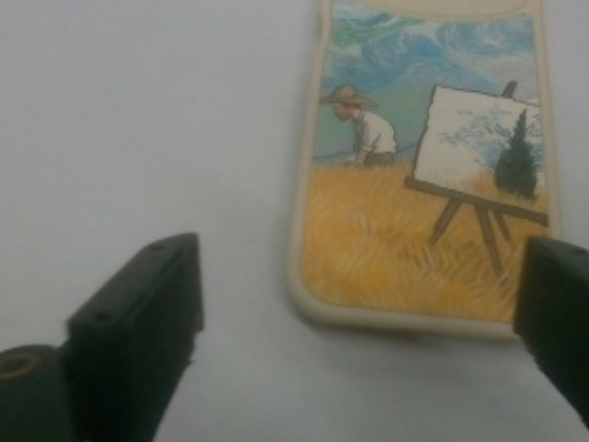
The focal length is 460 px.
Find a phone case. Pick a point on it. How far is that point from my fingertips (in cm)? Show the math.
Where the fingertips would meet: at (352, 255), depth ≈ 11.2 cm
Phone case: at (428, 192), depth ≈ 13.9 cm
Ahead = object depth - fingertip depth = 13.9 - 11.2 = 2.7 cm
Right of the fingertips ≈ 2.5 cm
Down from the fingertips ≈ -1.8 cm
Straight-line distance = √(ahead² + right² + down²) = √(2.7² + 2.5² + (-1.8)²) = 4.1 cm
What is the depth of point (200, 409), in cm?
13.3
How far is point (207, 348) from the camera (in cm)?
13.9
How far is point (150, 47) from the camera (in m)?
0.177
